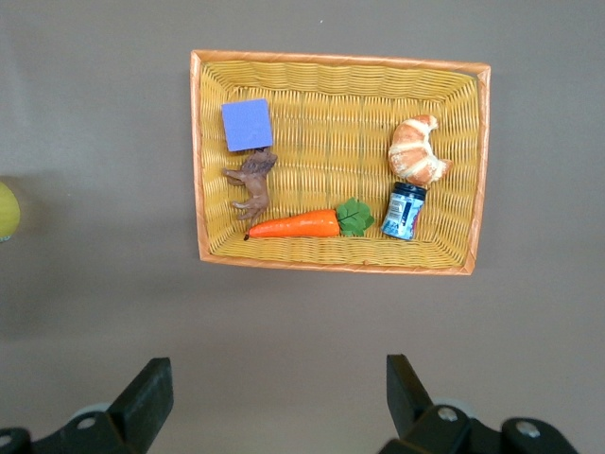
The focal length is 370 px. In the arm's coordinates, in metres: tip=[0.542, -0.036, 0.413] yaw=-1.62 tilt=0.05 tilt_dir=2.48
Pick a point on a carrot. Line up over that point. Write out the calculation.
Carrot: at (352, 218)
Going straight down, the gripper lands at: (302, 227)
Error right in the image ≈ 0.071 m
Error up in the image ≈ 0.015 m
Image right, in the arm's axes = (cos(yaw), sin(yaw)) = (cos(-1.62), sin(-1.62)) = (-0.049, -0.999)
Image up, in the arm's axes = (-sin(yaw), cos(yaw)) = (0.999, -0.049)
Move = error right × image right + error up × image up = 0.071 × (-0.049, -0.999) + 0.015 × (0.999, -0.049) = (0.012, -0.072) m
Target = tip + move = (0.542, -0.036) + (0.012, -0.072) = (0.554, -0.108) m
Distance to move = √(0.012² + (-0.072)²) = 0.073 m
Lined up before moving (within 0.02 m)? 0.073 ≥ 0.02, so no
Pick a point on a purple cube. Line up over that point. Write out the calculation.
Purple cube: at (247, 120)
Going straight down, the gripper lands at: (302, 227)
Error right in the image ≈ -0.070 m
Error up in the image ≈ 0.149 m
Image right, in the arm's axes = (cos(yaw), sin(yaw)) = (cos(-1.62), sin(-1.62)) = (-0.049, -0.999)
Image up, in the arm's axes = (-sin(yaw), cos(yaw)) = (0.999, -0.049)
Move = error right × image right + error up × image up = -0.070 × (-0.049, -0.999) + 0.149 × (0.999, -0.049) = (0.152, 0.063) m
Target = tip + move = (0.542, -0.036) + (0.152, 0.063) = (0.694, 0.027) m
Distance to move = √(0.152² + 0.063²) = 0.165 m
Lined up before moving (within 0.02 m)? 0.165 ≥ 0.02, so no
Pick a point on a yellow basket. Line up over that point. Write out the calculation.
Yellow basket: at (337, 106)
Going straight down, the gripper lands at: (302, 227)
Error right in the image ≈ 0.051 m
Error up in the image ≈ 0.176 m
Image right, in the arm's axes = (cos(yaw), sin(yaw)) = (cos(-1.62), sin(-1.62)) = (-0.049, -0.999)
Image up, in the arm's axes = (-sin(yaw), cos(yaw)) = (0.999, -0.049)
Move = error right × image right + error up × image up = 0.051 × (-0.049, -0.999) + 0.176 × (0.999, -0.049) = (0.173, -0.060) m
Target = tip + move = (0.542, -0.036) + (0.173, -0.060) = (0.715, -0.096) m
Distance to move = √(0.173² + (-0.060)²) = 0.183 m
Lined up before moving (within 0.02 m)? 0.183 ≥ 0.02, so no
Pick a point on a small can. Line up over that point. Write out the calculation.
Small can: at (408, 198)
Going straight down, the gripper lands at: (302, 227)
Error right in the image ≈ 0.151 m
Error up in the image ≈ 0.043 m
Image right, in the arm's axes = (cos(yaw), sin(yaw)) = (cos(-1.62), sin(-1.62)) = (-0.049, -0.999)
Image up, in the arm's axes = (-sin(yaw), cos(yaw)) = (0.999, -0.049)
Move = error right × image right + error up × image up = 0.151 × (-0.049, -0.999) + 0.043 × (0.999, -0.049) = (0.036, -0.153) m
Target = tip + move = (0.542, -0.036) + (0.036, -0.153) = (0.578, -0.189) m
Distance to move = √(0.036² + (-0.153)²) = 0.157 m
Lined up before moving (within 0.02 m)? 0.157 ≥ 0.02, so no
